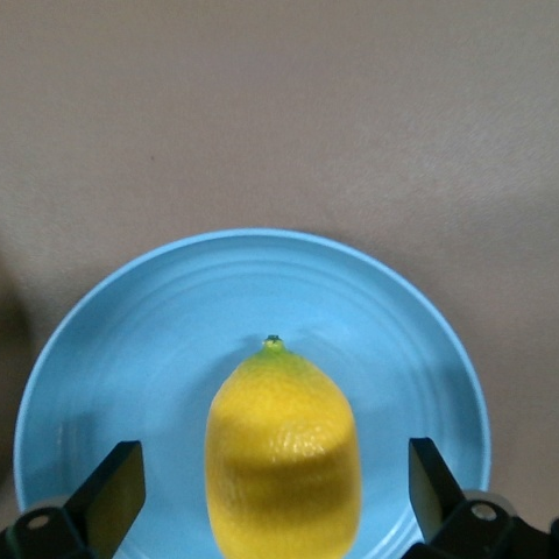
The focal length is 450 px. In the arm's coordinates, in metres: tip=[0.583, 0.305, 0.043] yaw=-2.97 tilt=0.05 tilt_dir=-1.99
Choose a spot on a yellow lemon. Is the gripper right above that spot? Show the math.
Yellow lemon: pixel (281, 450)
Where the gripper would land: (277, 445)
Offset right in the picture ≈ 0.002 m
Offset up in the picture ≈ 0.007 m
Picture right, in the arm's axes = (cos(yaw), sin(yaw)) = (cos(-2.97), sin(-2.97)) = (-0.985, -0.171)
Picture up, in the arm's axes = (-sin(yaw), cos(yaw)) = (0.171, -0.985)
Move = offset right × picture right + offset up × picture up = 0.002 × (-0.985, -0.171) + 0.007 × (0.171, -0.985) = (-0.001, -0.007) m
Goal = tip + move = (0.583, 0.305) + (-0.001, -0.007) = (0.582, 0.298) m
Distance to move = √((-0.001)² + (-0.007)²) = 0.007 m
Lined up (within 0.02 m)? 0.007 < 0.02, so yes
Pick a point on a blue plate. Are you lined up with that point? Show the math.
Blue plate: pixel (106, 361)
Where the gripper would land: (277, 445)
Offset right in the picture ≈ -0.070 m
Offset up in the picture ≈ 0.025 m
Picture right, in the arm's axes = (cos(yaw), sin(yaw)) = (cos(-2.97), sin(-2.97)) = (-0.985, -0.171)
Picture up, in the arm's axes = (-sin(yaw), cos(yaw)) = (0.171, -0.985)
Move = offset right × picture right + offset up × picture up = -0.070 × (-0.985, -0.171) + 0.025 × (0.171, -0.985) = (0.073, -0.013) m
Goal = tip + move = (0.583, 0.305) + (0.073, -0.013) = (0.656, 0.292) m
Distance to move = √(0.073² + (-0.013)²) = 0.074 m
Lined up (within 0.02 m)? 0.074 ≥ 0.02, so no
